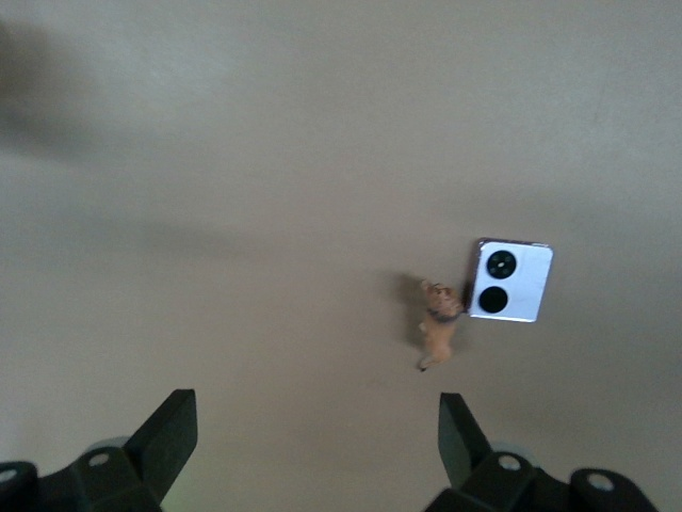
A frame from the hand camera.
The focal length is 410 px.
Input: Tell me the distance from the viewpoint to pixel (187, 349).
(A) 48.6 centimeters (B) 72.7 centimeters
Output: A
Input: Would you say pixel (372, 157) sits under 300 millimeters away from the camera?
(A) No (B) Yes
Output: A
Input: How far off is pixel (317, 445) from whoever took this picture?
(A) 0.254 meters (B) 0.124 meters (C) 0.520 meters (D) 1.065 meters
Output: C
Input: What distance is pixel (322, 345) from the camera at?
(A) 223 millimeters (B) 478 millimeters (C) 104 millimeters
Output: B
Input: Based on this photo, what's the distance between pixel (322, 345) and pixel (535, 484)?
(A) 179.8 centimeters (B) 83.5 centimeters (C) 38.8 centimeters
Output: C
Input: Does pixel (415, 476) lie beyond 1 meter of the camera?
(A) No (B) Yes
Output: A
